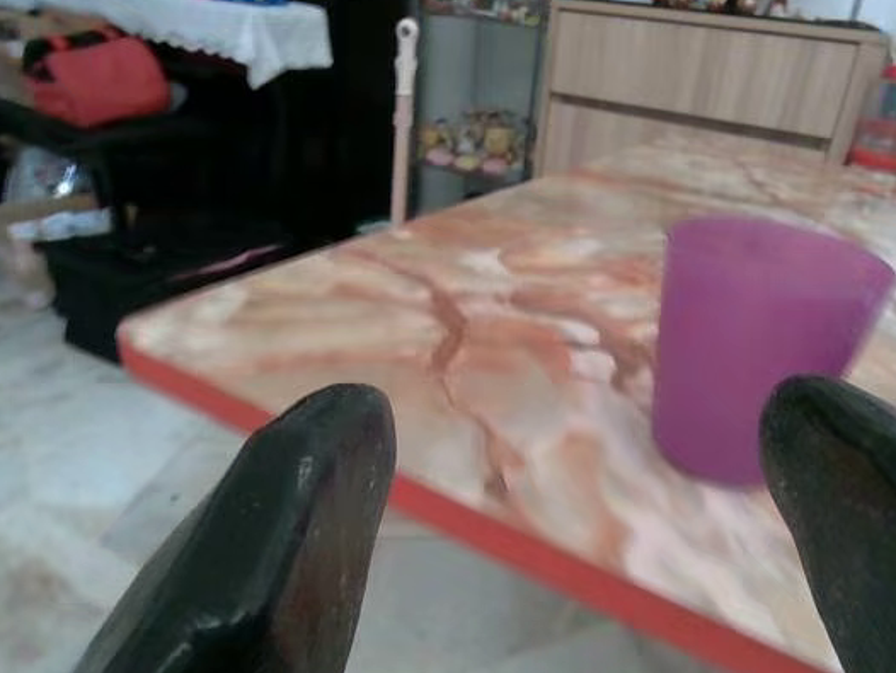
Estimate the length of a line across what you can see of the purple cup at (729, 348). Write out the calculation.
Actual size: about 5.9 cm
Opposite edges: (658, 334), (843, 372)
Apparent size = sqrt((843 - 658)^2 + (372 - 334)^2) = 189 px
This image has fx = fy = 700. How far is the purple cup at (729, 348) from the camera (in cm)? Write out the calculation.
Distance = focal length * actual size / apparent size = 700 * 5.9 / 189 = 21.9 cm
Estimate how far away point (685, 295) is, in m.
0.220
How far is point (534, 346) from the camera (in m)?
0.329
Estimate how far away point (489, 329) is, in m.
0.339
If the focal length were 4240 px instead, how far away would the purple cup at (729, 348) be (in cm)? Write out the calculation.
Distance = focal length * actual size / apparent size = 4240 * 5.9 / 189 = 132.4 cm
